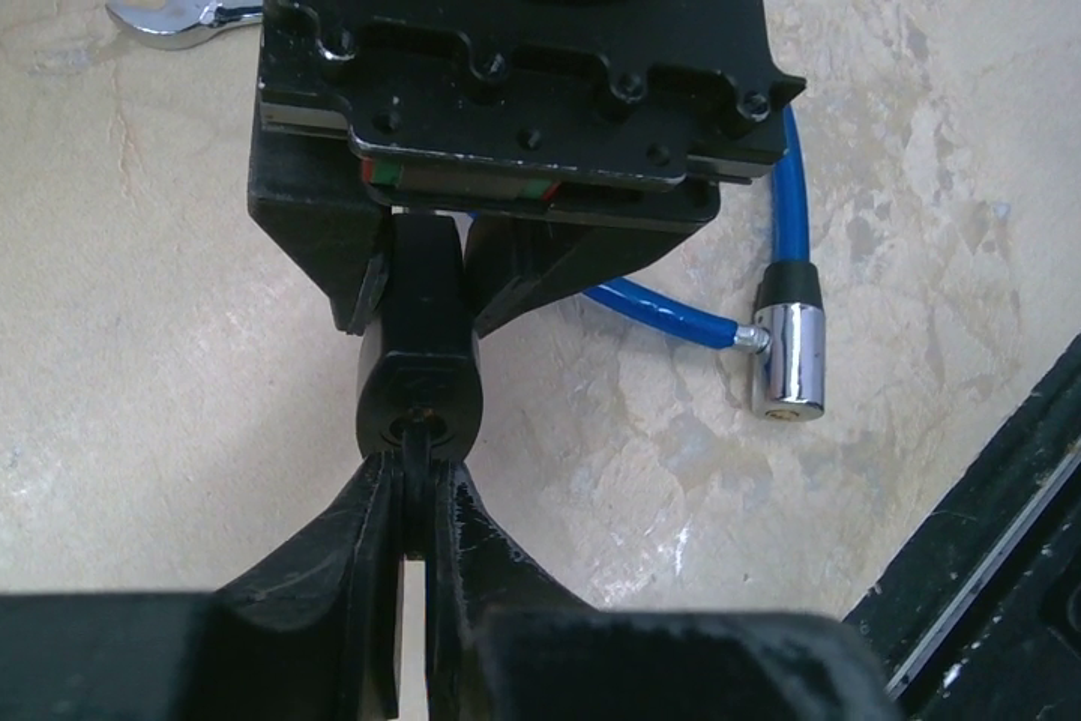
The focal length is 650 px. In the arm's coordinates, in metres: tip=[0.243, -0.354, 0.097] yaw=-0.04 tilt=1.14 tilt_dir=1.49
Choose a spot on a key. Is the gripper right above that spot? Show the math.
Key: at (416, 458)
Spot straight below the gripper: (404, 502)
Offset right in the picture ~ -0.002 m
Offset up in the picture ~ 0.001 m
Picture right, in the arm's axes = (cos(yaw), sin(yaw)) = (cos(-0.04), sin(-0.04)) = (0.999, -0.040)
Picture up, in the arm's axes = (-sin(yaw), cos(yaw)) = (0.040, 0.999)
Move = offset right * picture right + offset up * picture up = -0.002 * (0.999, -0.040) + 0.001 * (0.040, 0.999) = (-0.002, 0.001) m
Target = tip + move = (0.243, -0.354) + (-0.002, 0.001) = (0.241, -0.353) m
Length of the move = sqrt((-0.002)**2 + 0.001**2) = 0.002 m
Lined up (within 0.02 m)? 0.002 < 0.02, so yes
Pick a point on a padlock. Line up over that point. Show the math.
Padlock: at (416, 377)
Spot straight below the gripper: (404, 502)
Offset right in the picture ~ -0.002 m
Offset up in the picture ~ 0.019 m
Picture right, in the arm's axes = (cos(yaw), sin(yaw)) = (cos(-0.04), sin(-0.04)) = (0.999, -0.040)
Picture up, in the arm's axes = (-sin(yaw), cos(yaw)) = (0.040, 0.999)
Move = offset right * picture right + offset up * picture up = -0.002 * (0.999, -0.040) + 0.019 * (0.040, 0.999) = (-0.001, 0.019) m
Target = tip + move = (0.243, -0.354) + (-0.001, 0.019) = (0.242, -0.335) m
Length of the move = sqrt((-0.001)**2 + 0.019**2) = 0.019 m
Lined up to begin with (within 0.02 m)? 0.019 < 0.02, so yes
